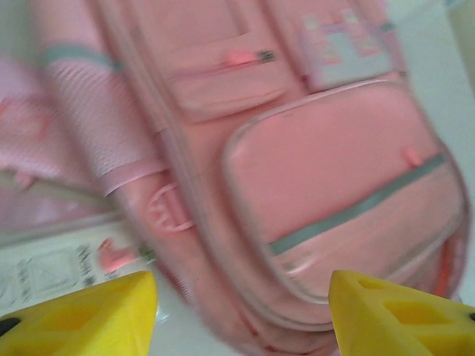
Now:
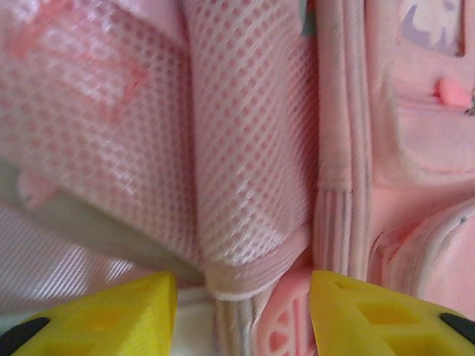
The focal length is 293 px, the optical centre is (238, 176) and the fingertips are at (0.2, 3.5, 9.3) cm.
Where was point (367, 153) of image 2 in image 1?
[165, 110]
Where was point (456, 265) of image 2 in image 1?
[258, 147]
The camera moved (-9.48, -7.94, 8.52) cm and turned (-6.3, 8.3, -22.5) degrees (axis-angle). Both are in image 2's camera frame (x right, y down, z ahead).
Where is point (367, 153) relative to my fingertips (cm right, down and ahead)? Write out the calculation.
Match in image 1: (165, 110)
Lens distortion: small
Corrected for the turn = (165, 110) rotated by (6.3, -8.3, 22.5) degrees = (156, 39)
Shift in x = 156 − 367 = -211 px
Pixels from centre = 156 − 238 = -82 px
Depth = (focal length × move right − pixels from centre × move ahead) / shift = (293 × (-9.48) − (-82) × 8.52) / (-211) = (-2777.64 − (-698.64)) / (-211) = -2079 / (-211) = 9.9 cm
Right of the camera = (x − centre x) × depth / focal length = (367 − 238) × 9.9 / 293 = 4.4 cm
Down from the camera = (y − centre y) × depth / focal length = (153 − 176) × 9.9 / 293 = -0.8 cm
Offset = (right, down, depth) − fingertips = (4.4, -0.8, 9.9) − (0.2, 3.5, 9.3) = (4.2, -4.3, 0.6) cm
Between the fingers? no
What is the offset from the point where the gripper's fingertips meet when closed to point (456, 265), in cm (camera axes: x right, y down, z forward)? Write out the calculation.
Match in image 1: (258, 147)
Lens distortion: small
Corrected for the turn = (258, 147) rotated by (6.3, -8.3, 22.5) degrees = (233, 117)
Shift in x = 233 − 456 = -223 px
Pixels from centre = 233 − 238 = -5 px
Depth = (focal length × move right − pixels from centre × move ahead) / shift = (293 × (-9.48) − (-5) × 8.52) / (-223) = (-2777.64 − (-42.6)) / (-223) = -2735.04 / (-223) = 12.3 cm
Right of the camera ≈ 9.3 cm
Down from the camera ≈ 3.8 cm
Offset = (right, down, depth) − fingertips = (9.3, 3.8, 12.3) − (0.2, 3.5, 9.3) = (9.1, 0.3, 3.0) cm
Between the fingers? no
